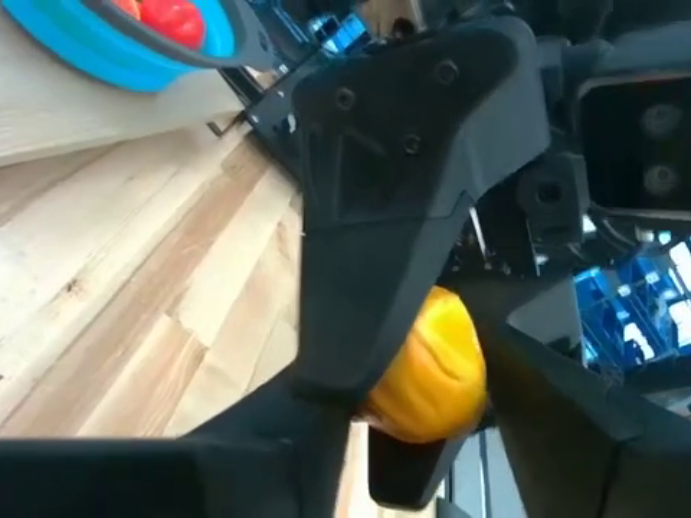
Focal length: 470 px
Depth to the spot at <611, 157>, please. about 129 mm
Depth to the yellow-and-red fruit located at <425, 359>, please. about 88 mm
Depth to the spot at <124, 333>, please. about 330 mm
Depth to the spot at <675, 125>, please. about 114 mm
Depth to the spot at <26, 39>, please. about 335 mm
